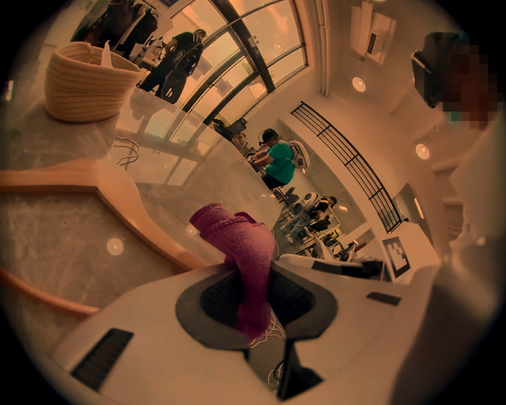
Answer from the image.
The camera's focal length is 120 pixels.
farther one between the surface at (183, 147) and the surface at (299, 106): the surface at (299, 106)
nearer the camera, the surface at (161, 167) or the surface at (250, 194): the surface at (161, 167)
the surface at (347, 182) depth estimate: 3.523 metres
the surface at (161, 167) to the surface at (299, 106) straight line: 5.910 metres
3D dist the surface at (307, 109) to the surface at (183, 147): 5.686 metres
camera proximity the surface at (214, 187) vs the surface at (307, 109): the surface at (214, 187)
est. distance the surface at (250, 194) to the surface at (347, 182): 4.570 metres
